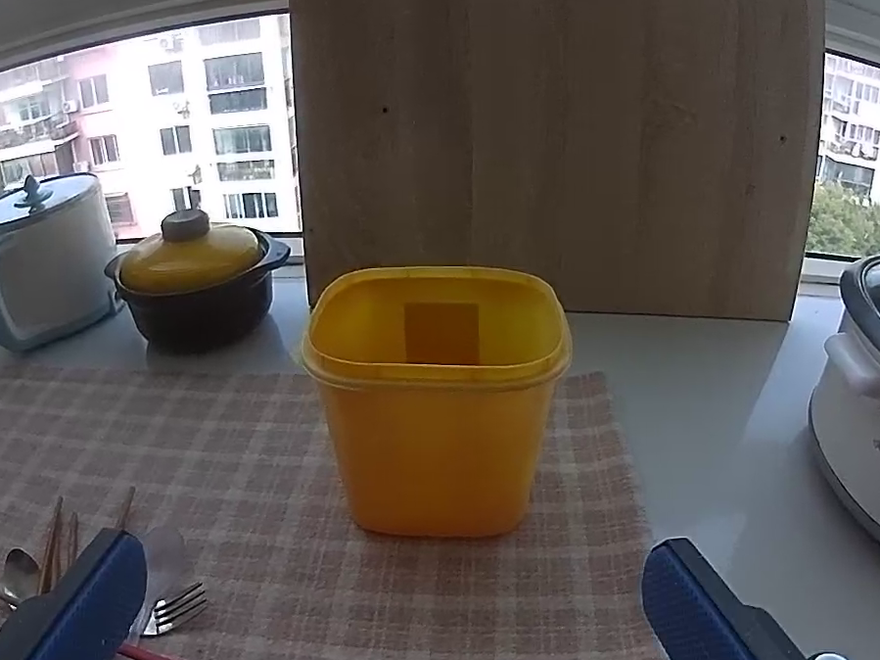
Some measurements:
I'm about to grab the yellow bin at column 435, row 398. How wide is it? 122 mm
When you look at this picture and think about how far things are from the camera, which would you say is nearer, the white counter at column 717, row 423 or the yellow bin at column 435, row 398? the yellow bin
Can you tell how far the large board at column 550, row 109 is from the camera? 525 mm
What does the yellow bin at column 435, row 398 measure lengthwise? 175 mm
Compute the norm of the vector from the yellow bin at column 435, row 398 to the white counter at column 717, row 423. 302 mm
